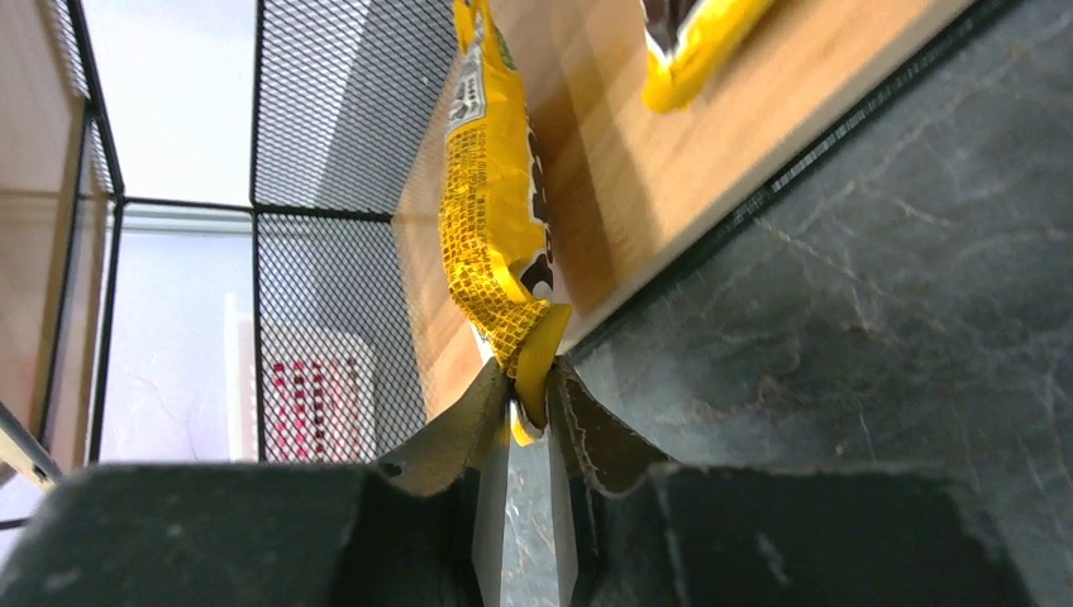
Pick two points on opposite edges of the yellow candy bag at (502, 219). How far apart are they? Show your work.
Physical size ≈ 2.8 cm
Opposite edges: (440, 232), (546, 210)
Size in the image = √((546 − 440)² + (232 − 210)²) = 108 px
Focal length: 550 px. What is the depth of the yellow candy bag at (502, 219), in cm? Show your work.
Depth = focal length × physical size ÷ size in the image = 550 × 2.8 ÷ 108 = 14.3 cm
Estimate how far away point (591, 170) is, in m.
0.162
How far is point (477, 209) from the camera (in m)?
0.135
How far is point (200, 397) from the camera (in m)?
0.689
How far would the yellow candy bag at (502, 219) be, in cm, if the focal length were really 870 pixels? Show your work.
Depth = focal length × physical size ÷ size in the image = 870 × 2.8 ÷ 108 = 22.6 cm
